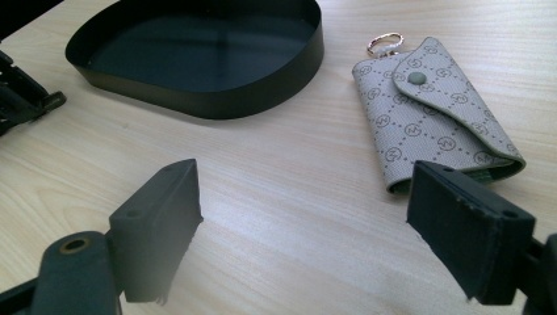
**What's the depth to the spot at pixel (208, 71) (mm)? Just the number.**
268

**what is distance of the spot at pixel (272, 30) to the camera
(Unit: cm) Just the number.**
28.2

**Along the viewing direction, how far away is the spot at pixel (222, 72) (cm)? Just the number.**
26.1

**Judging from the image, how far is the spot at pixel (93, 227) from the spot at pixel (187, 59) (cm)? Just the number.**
18.0

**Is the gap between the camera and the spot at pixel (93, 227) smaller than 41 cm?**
Yes

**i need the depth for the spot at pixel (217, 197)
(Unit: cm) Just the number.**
18.3

